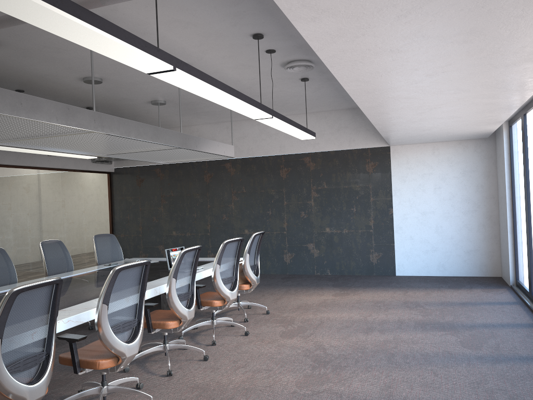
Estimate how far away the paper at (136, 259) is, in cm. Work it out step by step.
Edge pixels: (123, 260), (163, 259)
Real size: about 58.9 cm
Apparent size = sqrt((163 - 123)^2 + (260 - 259)^2) = 40 px
Focal length: about 460 px
Depth = focal length * real size / apparent size = 460 * 58.9 / 40 = 677.4 cm
